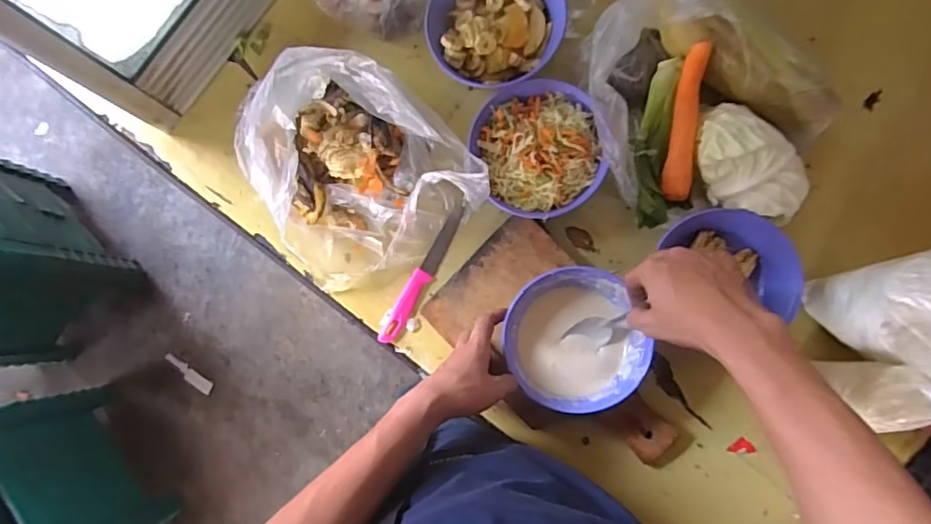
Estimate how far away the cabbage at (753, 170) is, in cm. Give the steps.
Edges: (744, 106), (744, 210)
True span ≈ 10.4 cm
Apparent span = 210 - 106 = 104 px
Focal length ≈ 550 px
Depth = focal length × true span / apparent span = 550 × 10.4 / 104 = 55.0 cm
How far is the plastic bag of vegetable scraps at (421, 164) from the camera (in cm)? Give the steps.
Edges: (257, 81), (422, 257)
True span ≈ 25.1 cm
Apparent span = √((422 - 257)² + (257 - 81)²) = 241 px
Depth = focal length × true span / apparent span = 550 × 25.1 / 241 = 57.3 cm
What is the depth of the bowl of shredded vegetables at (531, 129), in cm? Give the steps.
Edges: (542, 78), (542, 220)
True span ≈ 15.4 cm
Apparent span = 220 - 78 = 142 px
Depth = focal length × true span / apparent span = 550 × 15.4 / 142 = 59.6 cm
